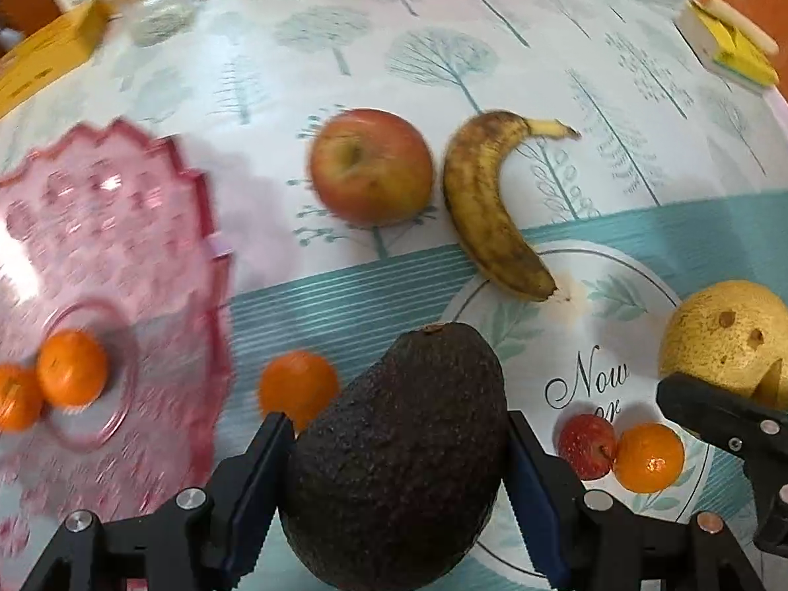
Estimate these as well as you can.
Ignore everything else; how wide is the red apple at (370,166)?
6.5 cm
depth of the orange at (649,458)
It's 16.5 cm away.
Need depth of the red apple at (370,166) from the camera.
Looks like 18.8 cm.
